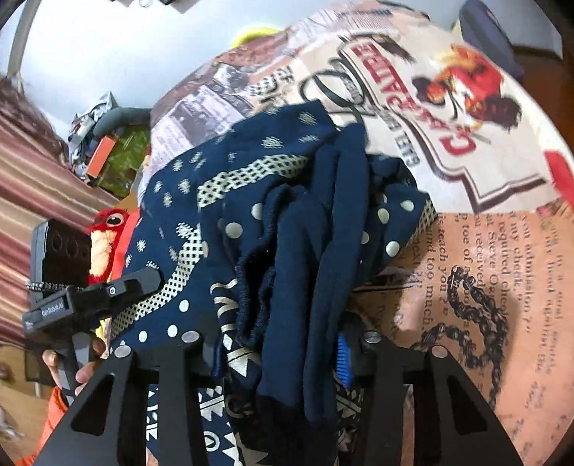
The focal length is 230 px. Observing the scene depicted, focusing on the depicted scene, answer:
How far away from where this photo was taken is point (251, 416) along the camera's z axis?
74 mm

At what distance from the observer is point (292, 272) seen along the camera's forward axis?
8.8cm

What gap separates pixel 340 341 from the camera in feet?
0.266

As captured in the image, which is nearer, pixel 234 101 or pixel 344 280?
pixel 344 280

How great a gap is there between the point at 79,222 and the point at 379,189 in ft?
6.410

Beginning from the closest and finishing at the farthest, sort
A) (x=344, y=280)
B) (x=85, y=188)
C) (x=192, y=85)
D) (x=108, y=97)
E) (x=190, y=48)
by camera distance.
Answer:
1. (x=344, y=280)
2. (x=192, y=85)
3. (x=190, y=48)
4. (x=108, y=97)
5. (x=85, y=188)

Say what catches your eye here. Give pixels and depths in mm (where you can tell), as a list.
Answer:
- bed (472, 250): 129 mm
- newsprint bedsheet (490, 250)

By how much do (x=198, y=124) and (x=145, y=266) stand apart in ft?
1.188

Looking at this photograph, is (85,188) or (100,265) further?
(85,188)

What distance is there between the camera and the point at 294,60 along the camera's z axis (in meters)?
0.315

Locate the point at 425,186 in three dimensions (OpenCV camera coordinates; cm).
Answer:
(11.0, -3.7, 15.6)

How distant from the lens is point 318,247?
9.5 cm

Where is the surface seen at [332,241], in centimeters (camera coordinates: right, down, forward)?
(1.9, 0.4, 9.6)

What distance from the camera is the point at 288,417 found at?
7.0cm

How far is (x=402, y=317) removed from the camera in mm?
132

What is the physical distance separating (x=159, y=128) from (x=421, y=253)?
0.553 m

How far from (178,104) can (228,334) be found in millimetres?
535

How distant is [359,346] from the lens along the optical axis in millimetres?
74
